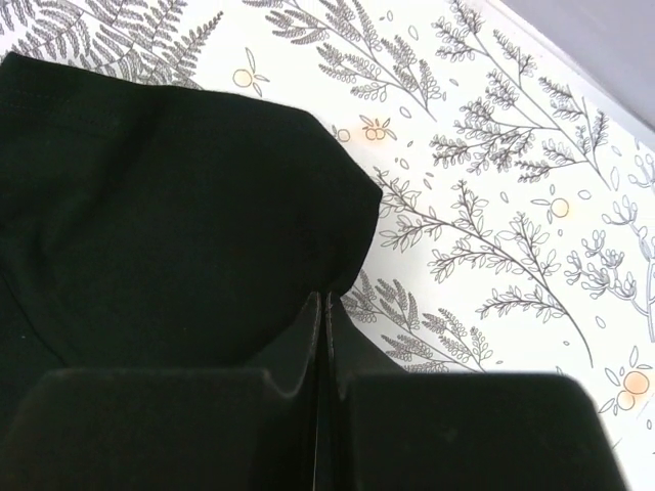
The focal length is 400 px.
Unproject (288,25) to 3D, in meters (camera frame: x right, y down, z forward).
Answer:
(-0.018, -0.102, 0.181)

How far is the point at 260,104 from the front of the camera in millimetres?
179

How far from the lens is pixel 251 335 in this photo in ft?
0.562

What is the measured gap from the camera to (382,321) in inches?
7.34

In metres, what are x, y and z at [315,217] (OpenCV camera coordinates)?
(-0.005, -0.014, 0.175)

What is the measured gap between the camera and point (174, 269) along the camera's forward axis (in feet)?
0.557

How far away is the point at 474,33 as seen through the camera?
0.609 ft

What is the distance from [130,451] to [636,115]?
24.4 centimetres

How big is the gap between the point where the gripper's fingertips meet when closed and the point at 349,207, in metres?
0.047

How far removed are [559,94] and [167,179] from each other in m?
0.185

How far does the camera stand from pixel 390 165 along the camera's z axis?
185mm

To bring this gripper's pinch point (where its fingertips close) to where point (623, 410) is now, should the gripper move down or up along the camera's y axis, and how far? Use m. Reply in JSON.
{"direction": "down", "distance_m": 0.059}

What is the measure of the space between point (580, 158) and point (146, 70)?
205 millimetres

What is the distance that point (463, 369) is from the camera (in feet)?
0.621

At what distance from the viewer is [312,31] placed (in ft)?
0.595

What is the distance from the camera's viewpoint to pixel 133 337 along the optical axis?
0.554 feet

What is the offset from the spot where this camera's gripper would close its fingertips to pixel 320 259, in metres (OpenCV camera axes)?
(-0.002, -0.015, 0.025)

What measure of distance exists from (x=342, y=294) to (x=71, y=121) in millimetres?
138

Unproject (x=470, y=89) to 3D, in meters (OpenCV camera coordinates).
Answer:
(0.066, -0.075, 0.186)

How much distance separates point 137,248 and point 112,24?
0.101 metres

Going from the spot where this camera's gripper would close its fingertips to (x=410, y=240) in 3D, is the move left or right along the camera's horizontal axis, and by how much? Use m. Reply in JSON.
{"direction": "right", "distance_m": 0.040}

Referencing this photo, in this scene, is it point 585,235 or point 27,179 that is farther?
point 585,235

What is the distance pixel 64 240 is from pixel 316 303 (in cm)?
11.5

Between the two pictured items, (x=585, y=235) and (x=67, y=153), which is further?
(x=585, y=235)
